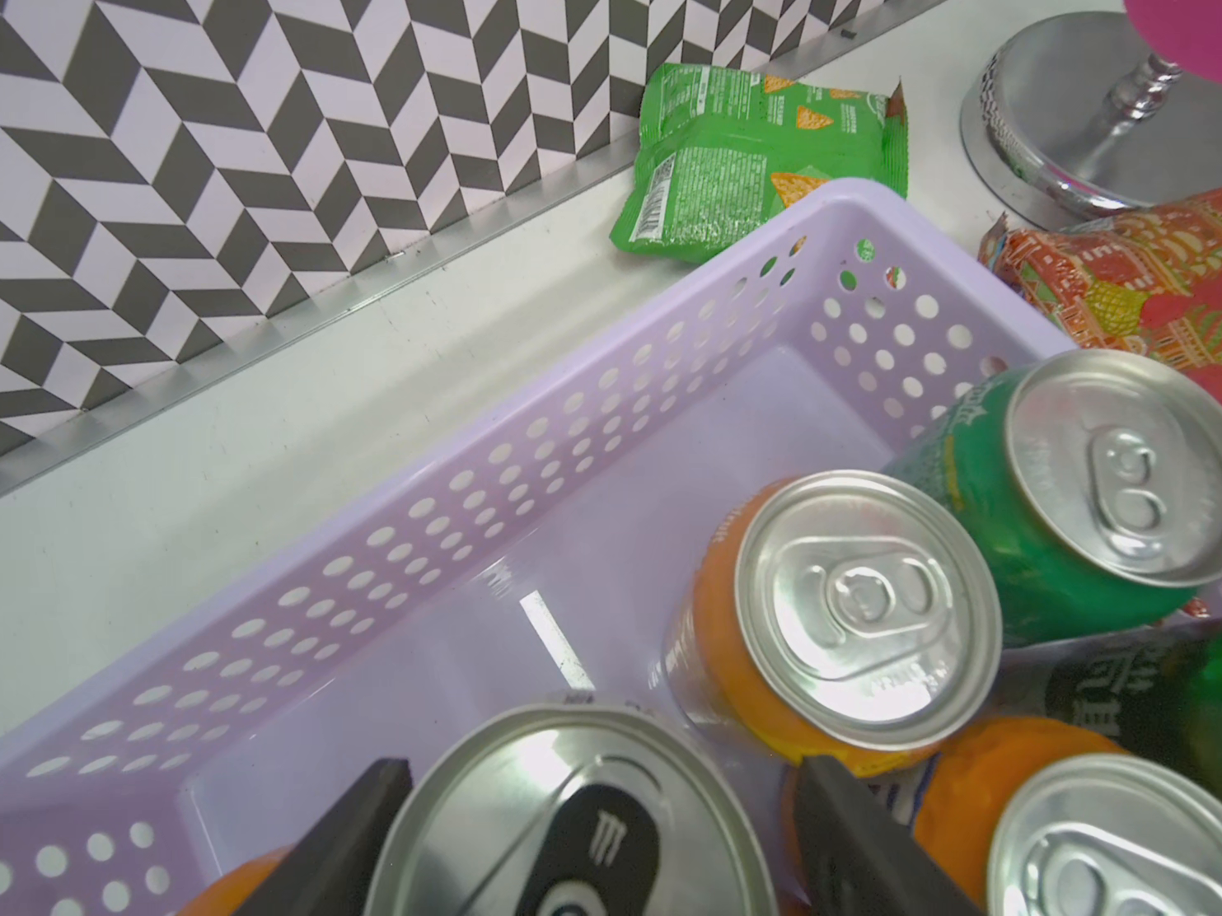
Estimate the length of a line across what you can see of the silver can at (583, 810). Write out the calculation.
Physical size ≈ 4.8 cm
Edges: (400, 810), (742, 810)
Size in pixels = 742 - 400 = 342 px
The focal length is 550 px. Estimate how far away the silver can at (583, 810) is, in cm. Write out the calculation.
Depth = focal length × physical size / size in pixels = 550 × 4.8 / 342 = 7.7 cm
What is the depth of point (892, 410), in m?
0.245
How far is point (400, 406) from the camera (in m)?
0.275
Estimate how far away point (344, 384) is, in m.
0.283
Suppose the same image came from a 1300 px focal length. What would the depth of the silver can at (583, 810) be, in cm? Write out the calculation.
Depth = focal length × physical size / size in pixels = 1300 × 4.8 / 342 = 18.2 cm
